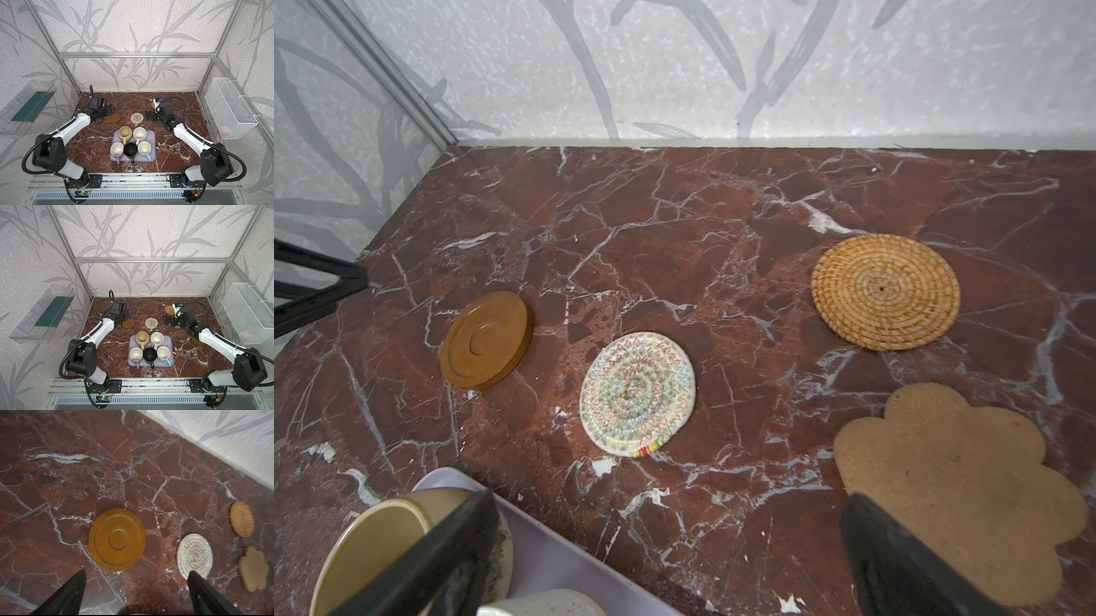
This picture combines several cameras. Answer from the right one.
- the beige cup located at [370, 545] distance (gripper tips): 0.257 m
- Euclidean distance to the paw coaster located at [951, 490] from fingertips: 0.225 m
